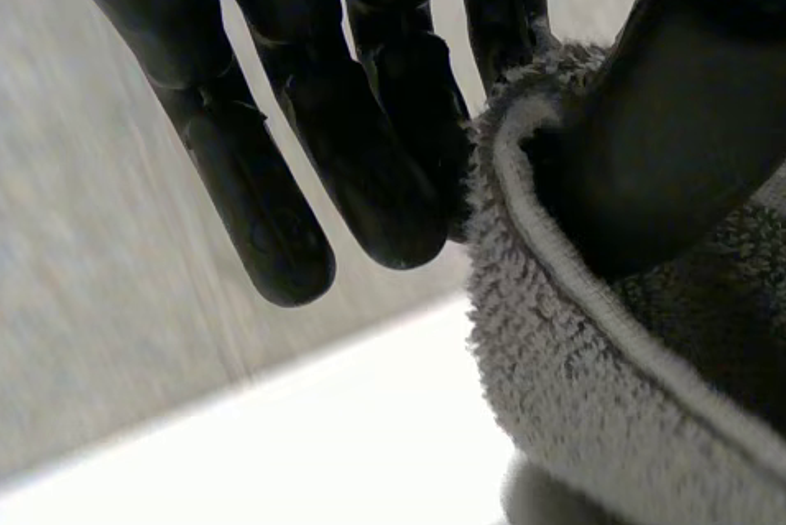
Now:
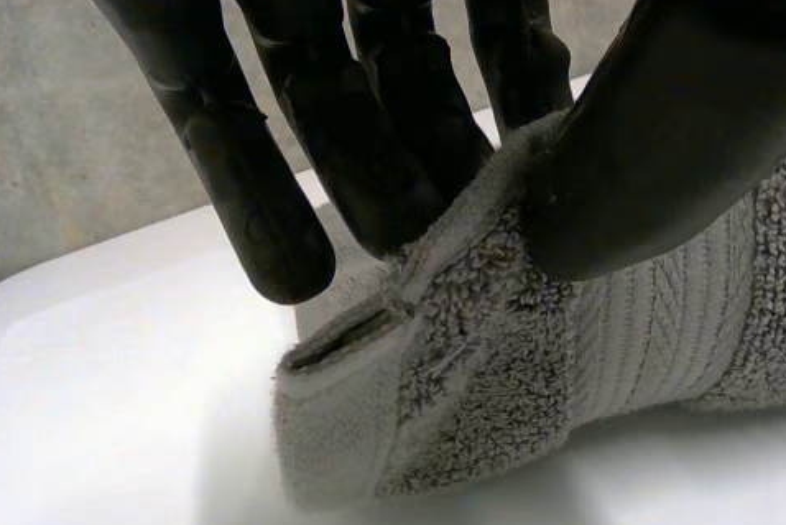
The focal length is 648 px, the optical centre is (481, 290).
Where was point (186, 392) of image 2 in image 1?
out of view
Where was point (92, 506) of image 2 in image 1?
out of view
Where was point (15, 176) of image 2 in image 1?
out of view
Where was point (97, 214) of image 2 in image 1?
out of view
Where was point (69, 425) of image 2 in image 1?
out of view
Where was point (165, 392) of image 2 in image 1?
out of view
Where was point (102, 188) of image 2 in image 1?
out of view
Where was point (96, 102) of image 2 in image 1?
out of view
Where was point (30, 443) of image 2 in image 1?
out of view
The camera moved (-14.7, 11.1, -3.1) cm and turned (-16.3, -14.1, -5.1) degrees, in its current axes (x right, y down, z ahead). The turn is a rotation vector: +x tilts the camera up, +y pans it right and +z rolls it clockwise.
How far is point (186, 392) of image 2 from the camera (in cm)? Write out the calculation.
Match in image 1: out of view, so can't triangulate
Estimated depth ≈ 28.9 cm
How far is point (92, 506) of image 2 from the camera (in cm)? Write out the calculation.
Match in image 1: out of view, so can't triangulate
Estimated depth ≈ 23.5 cm
